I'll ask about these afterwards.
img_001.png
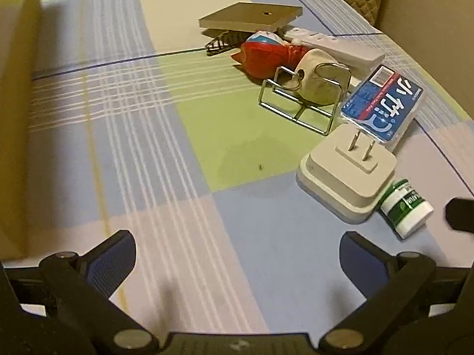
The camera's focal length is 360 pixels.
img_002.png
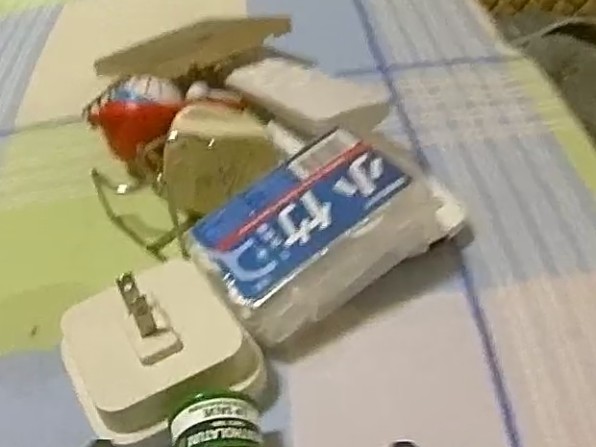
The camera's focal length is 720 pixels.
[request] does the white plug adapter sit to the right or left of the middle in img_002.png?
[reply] Left
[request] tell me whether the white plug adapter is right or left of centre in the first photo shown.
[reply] Right
